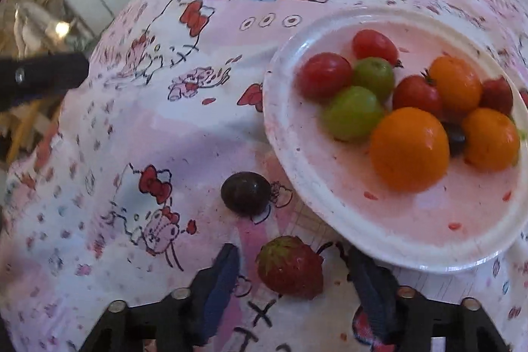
### Once the photo is flipped left to right, which side of the frame holds the cloth @ (x=114, y=209), left or right?
Right

### When the small red tomato @ (x=369, y=43) is dragged toward the photo's centre, which side of it trails, left or right?
Right

### After turning this image 90 degrees to the right, is the cloth @ (x=114, y=209) in the bottom or top half?
Top

### A person stands in front of the camera, facing it. Which of their hands, left or right, is farther from the small red tomato @ (x=369, y=43)?
Right

